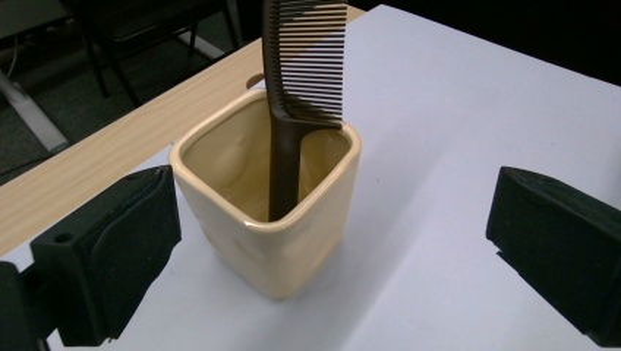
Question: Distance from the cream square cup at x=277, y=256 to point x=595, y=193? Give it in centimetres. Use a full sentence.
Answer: Between point x=595, y=193 and the cream square cup at x=277, y=256, the distance is 30.6 centimetres.

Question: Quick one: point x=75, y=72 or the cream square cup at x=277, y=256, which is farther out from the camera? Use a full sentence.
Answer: Seen from the camera, of the cream square cup at x=277, y=256 and point x=75, y=72 the further one is point x=75, y=72.

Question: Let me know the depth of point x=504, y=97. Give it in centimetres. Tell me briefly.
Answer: Along the camera's viewing axis, point x=504, y=97 is 37.1 centimetres out.

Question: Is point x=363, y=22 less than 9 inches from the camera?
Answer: No.

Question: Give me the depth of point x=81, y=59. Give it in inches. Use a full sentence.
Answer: In this image, the depth of point x=81, y=59 is roughly 59.2 inches.

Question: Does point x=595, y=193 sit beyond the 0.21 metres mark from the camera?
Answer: Yes.

